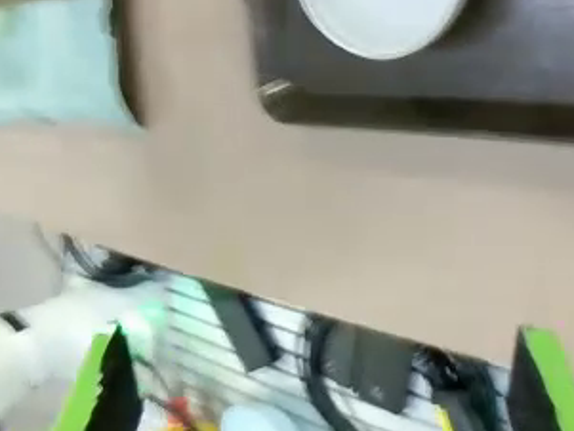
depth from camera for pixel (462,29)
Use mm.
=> 402 millimetres
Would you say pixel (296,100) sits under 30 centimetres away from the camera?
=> No
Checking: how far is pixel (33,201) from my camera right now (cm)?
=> 84.4 centimetres
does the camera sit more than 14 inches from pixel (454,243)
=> Yes
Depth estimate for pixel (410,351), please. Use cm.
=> 67.5 centimetres
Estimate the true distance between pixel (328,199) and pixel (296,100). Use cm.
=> 7.9 centimetres
